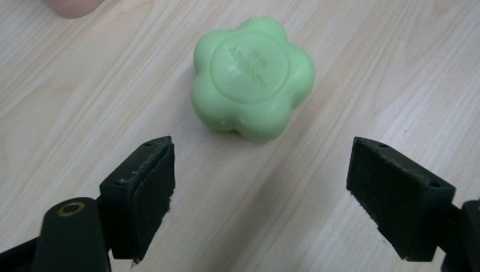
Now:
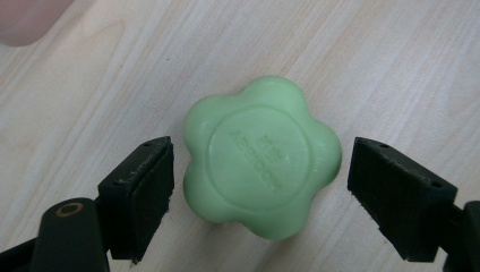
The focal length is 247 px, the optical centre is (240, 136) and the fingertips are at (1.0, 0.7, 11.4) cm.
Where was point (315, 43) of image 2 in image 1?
[298, 14]
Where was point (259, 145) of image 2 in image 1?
[250, 56]
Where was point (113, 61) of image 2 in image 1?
[142, 28]
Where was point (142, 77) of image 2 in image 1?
[163, 38]
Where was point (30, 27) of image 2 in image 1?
[81, 4]
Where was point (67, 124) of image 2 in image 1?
[101, 72]
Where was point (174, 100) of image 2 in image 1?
[188, 54]
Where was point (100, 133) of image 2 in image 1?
[126, 79]
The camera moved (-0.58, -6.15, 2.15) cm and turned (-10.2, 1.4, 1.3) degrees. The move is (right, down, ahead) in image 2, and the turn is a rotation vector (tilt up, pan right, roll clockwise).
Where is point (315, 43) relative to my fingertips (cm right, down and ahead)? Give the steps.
In image 1: (298, 14)
Lens distortion: small
Without the rotation = (298, 14) rotated by (10.2, -1.4, -1.3) degrees = (294, -47)
Shift in y = -47 - 43 = -90 px
Pixels from centre = -47 - 136 = -183 px
Depth = (focal length · move down - pixels from centre · move ahead) / shift = (247 · (-6.15) - (-183) · 2.15) / (-90) = (-1519.05 - (-393.45)) / (-90) = -1125.6 / (-90) = 12.5 cm
Right of the camera = (x - centre x) · depth / focal length = (315 - 240) · 12.5 / 247 = 3.8 cm
Down from the camera = (y - centre y) · depth / focal length = (43 - 136) · 12.5 / 247 = -4.7 cm
From the fingertips = (right, down, depth) - fingertips = (3.8, -4.7, 12.5) - (1.0, 0.7, 11.4) = (2.8, -5.4, 1.1) cm
Is that point where the fingertips would close? no
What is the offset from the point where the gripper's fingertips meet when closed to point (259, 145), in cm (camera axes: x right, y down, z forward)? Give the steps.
In image 1: (250, 56)
Lens distortion: small
Without the rotation = (250, 56) rotated by (10.2, -1.4, -1.3) degrees = (242, 4)
Shift in y = 4 - 145 = -141 px
Pixels from centre = 4 - 136 = -132 px
Depth = (focal length · move down - pixels from centre · move ahead) / shift = (247 · (-6.15) - (-132) · 2.15) / (-141) = (-1519.05 - (-283.8)) / (-141) = -1235.25 / (-141) = 8.8 cm
Right of the camera = (x - centre x) · depth / focal length = (259 - 240) · 8.8 / 247 = 0.7 cm
Down from the camera = (y - centre y) · depth / focal length = (145 - 136) · 8.8 / 247 = 0.3 cm
From the fingertips = (right, down, depth) - fingertips = (0.7, 0.3, 8.8) - (1.0, 0.7, 11.4) = (-0.3, -0.4, -2.6) cm
Is that point where the fingertips would close? maybe
